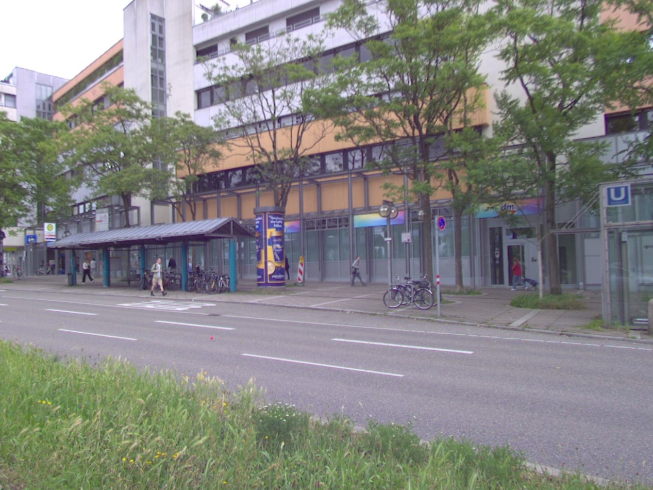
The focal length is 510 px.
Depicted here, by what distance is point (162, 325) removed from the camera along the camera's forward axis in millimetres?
13649

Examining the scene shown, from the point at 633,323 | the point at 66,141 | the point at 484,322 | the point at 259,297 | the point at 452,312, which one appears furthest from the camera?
the point at 66,141

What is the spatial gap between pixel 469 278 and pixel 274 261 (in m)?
11.2

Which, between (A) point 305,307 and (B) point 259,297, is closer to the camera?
(A) point 305,307

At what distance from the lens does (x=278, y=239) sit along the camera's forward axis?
2517 centimetres

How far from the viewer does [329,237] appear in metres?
33.7

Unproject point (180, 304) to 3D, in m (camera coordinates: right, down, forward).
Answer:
(-6.28, 2.48, 21.51)

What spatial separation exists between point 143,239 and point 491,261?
61.0ft

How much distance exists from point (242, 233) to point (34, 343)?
17631mm

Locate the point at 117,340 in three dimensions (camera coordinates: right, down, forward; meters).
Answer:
(-4.36, 1.94, 10.31)

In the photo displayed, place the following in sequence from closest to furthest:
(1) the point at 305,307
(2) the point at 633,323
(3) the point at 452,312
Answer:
(2) the point at 633,323 → (3) the point at 452,312 → (1) the point at 305,307

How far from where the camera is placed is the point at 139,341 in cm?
1035

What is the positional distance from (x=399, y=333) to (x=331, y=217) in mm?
18209

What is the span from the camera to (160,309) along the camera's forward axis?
19846 millimetres

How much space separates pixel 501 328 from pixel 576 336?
1818mm

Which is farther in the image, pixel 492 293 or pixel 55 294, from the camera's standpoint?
pixel 55 294

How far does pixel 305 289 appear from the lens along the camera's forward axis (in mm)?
27967

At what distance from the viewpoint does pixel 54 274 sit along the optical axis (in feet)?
159

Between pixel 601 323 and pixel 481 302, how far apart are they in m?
7.46

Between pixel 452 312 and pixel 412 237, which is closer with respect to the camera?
pixel 452 312

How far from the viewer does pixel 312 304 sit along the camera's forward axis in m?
20.1

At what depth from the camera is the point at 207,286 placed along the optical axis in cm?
2516

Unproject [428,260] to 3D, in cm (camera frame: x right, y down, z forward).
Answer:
(482, 73, 2544)
